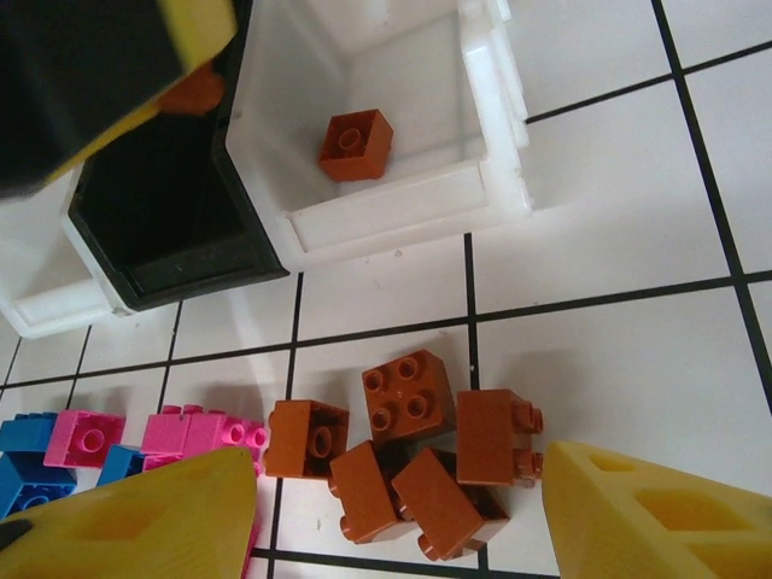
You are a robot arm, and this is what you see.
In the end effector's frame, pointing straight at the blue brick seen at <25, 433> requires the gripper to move down.
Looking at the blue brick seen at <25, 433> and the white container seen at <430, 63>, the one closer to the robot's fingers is the white container.
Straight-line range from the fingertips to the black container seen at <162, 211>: 0.275 meters.
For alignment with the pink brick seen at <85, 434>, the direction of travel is left.
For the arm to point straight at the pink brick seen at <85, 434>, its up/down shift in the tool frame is 0.127 meters down.
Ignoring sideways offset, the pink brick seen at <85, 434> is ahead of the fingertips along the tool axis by 0.145 meters.
